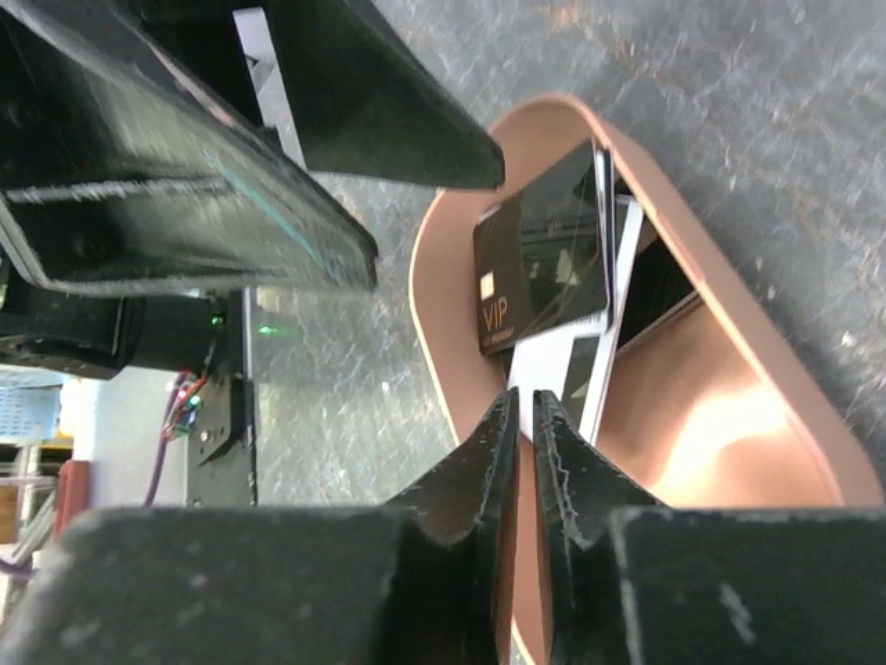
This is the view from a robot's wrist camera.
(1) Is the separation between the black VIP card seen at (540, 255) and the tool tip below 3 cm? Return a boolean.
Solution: False
